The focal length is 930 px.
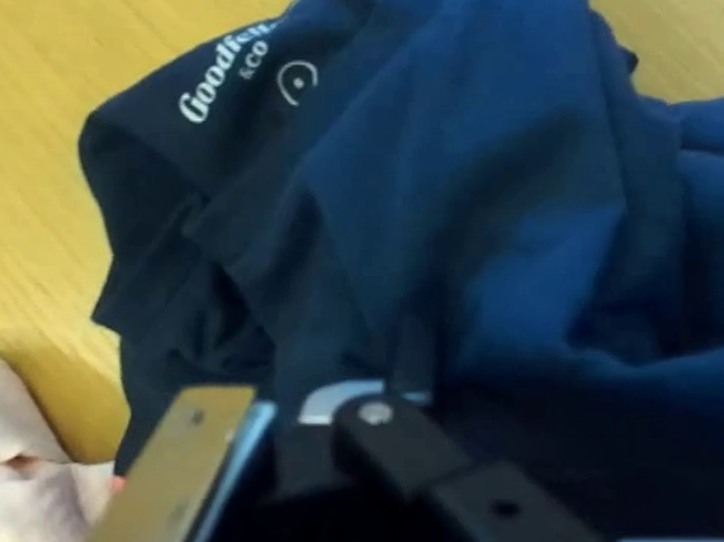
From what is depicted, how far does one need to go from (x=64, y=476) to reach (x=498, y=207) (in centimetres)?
16.5

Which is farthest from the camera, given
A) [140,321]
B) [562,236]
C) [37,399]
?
[37,399]

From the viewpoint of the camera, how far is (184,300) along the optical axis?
0.782ft

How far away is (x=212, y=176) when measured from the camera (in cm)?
22.2

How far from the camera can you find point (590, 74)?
0.173 metres

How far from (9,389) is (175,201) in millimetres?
95

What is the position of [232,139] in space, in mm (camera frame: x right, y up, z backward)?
(-29, 30, -219)

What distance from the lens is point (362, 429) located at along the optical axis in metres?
0.116

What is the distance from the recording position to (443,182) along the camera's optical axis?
17.1 centimetres

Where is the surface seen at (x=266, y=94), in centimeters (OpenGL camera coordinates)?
(-2.1, 4.0, -21.5)

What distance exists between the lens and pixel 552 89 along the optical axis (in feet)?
0.571

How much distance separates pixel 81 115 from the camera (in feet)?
0.969

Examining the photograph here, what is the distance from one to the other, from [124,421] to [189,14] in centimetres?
12.2

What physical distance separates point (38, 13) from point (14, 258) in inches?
3.01

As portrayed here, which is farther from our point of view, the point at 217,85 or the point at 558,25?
the point at 217,85

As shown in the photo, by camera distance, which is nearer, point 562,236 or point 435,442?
point 435,442

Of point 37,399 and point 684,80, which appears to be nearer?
point 684,80

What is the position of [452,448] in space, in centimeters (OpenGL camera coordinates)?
(1.1, -2.1, -11.0)

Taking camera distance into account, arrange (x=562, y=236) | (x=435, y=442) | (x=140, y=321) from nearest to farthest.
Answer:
(x=435, y=442) → (x=562, y=236) → (x=140, y=321)

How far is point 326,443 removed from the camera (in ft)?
0.391

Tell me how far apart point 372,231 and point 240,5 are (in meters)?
0.131

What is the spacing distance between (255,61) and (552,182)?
7.9 centimetres

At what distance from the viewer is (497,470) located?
0.325 ft
